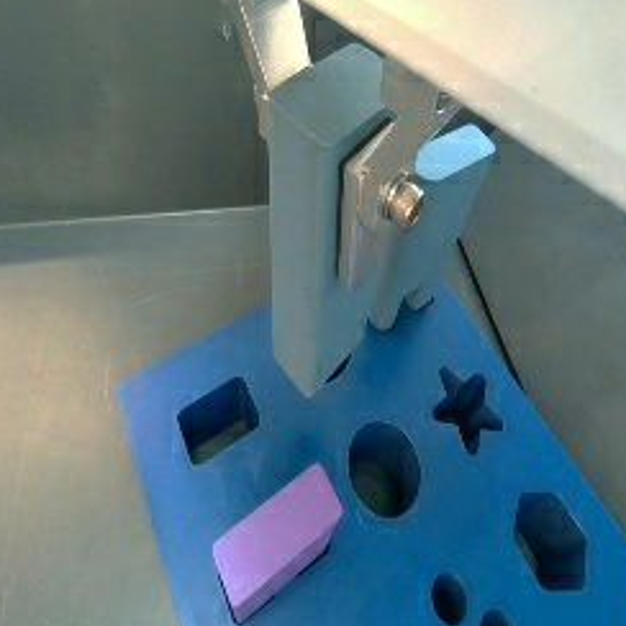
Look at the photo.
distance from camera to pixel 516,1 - 6.4 centimetres
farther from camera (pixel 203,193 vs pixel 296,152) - Pixel 203,193
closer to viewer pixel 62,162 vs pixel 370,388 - Pixel 370,388
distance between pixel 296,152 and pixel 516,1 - 6.7 centimetres
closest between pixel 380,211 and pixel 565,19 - Pixel 565,19
